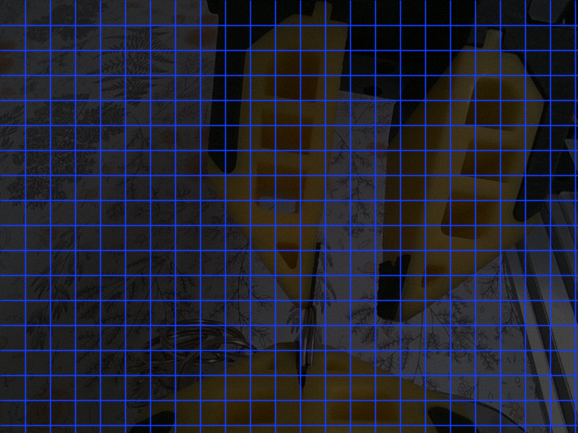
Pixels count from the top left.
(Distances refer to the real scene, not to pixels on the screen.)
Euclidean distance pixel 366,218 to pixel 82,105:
321 millimeters
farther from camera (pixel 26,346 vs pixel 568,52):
Pixel 26,346
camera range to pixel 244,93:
84 millimeters
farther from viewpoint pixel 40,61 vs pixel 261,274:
Pixel 40,61
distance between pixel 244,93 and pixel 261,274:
239 millimeters
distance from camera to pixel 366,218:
341 millimeters
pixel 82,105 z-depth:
430 millimeters
